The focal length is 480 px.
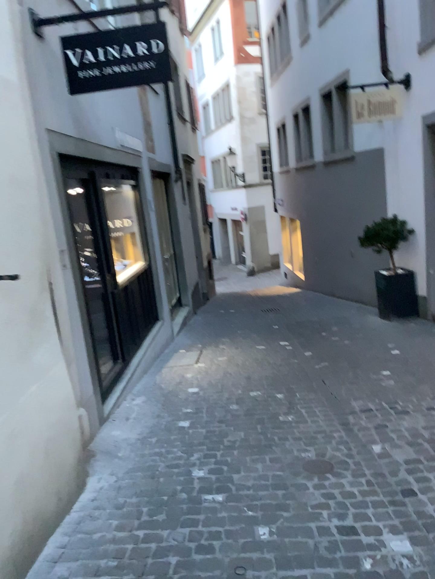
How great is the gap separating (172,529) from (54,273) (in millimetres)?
1629

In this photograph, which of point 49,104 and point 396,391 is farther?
point 396,391

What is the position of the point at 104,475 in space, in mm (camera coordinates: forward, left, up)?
(2908, 676, -1157)

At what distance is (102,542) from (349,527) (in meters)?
1.13

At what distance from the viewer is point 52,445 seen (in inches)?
92.2

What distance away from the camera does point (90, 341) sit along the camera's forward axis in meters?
3.85

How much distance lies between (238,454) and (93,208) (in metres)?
2.57

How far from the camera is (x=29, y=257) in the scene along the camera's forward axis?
229cm

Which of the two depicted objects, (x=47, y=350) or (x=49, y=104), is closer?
(x=47, y=350)

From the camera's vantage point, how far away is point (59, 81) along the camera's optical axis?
11.6 ft

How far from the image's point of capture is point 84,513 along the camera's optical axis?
247 cm

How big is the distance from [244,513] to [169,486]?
0.52m

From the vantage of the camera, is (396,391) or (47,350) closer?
(47,350)

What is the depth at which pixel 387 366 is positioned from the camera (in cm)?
469

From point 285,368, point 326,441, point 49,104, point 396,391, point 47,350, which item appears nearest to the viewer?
point 47,350

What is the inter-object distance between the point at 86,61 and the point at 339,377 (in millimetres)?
3379

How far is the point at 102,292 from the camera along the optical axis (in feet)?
14.8

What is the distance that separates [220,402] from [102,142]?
2.68m

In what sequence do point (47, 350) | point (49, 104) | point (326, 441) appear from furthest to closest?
point (49, 104)
point (326, 441)
point (47, 350)

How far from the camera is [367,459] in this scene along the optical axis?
2.86 m

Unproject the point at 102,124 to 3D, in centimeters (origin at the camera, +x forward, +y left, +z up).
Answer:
(472, 112, 156)

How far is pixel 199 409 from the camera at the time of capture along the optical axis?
156 inches

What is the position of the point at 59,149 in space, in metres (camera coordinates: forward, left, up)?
(3.60, 1.17, 1.00)
